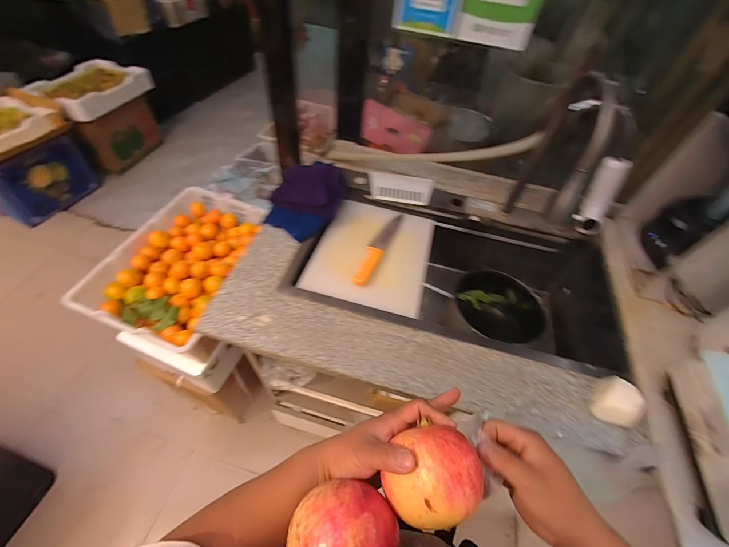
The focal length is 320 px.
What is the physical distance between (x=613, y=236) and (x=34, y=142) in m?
2.450

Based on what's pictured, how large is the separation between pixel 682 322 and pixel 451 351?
0.544 metres

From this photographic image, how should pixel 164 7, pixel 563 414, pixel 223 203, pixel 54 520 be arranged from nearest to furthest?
1. pixel 563 414
2. pixel 223 203
3. pixel 54 520
4. pixel 164 7

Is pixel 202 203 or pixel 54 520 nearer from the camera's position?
pixel 202 203

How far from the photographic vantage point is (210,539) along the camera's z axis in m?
0.273

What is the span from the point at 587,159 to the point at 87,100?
2.264m

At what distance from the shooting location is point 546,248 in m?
0.959

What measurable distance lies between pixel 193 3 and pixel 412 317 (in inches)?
104.45

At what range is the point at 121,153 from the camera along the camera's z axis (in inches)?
79.00

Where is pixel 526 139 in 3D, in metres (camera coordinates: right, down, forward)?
(0.382, -0.315, 0.754)

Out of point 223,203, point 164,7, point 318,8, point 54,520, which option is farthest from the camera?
point 164,7

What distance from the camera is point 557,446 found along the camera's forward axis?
0.548 m

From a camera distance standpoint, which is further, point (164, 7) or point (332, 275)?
point (164, 7)

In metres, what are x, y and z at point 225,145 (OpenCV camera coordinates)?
(-1.039, -0.958, 2.389)

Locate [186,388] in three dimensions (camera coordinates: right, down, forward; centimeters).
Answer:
(-58.7, 37.9, 105.8)

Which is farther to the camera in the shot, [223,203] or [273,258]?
[223,203]

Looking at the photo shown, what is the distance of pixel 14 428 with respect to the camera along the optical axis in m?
1.320

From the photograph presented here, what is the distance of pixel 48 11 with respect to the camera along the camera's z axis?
161.2 centimetres

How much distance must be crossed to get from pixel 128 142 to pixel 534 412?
254.1cm

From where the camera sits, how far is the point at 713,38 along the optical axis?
2.904 feet

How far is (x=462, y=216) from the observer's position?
89.7cm

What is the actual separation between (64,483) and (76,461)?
0.251ft

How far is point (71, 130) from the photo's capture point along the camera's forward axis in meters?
1.667
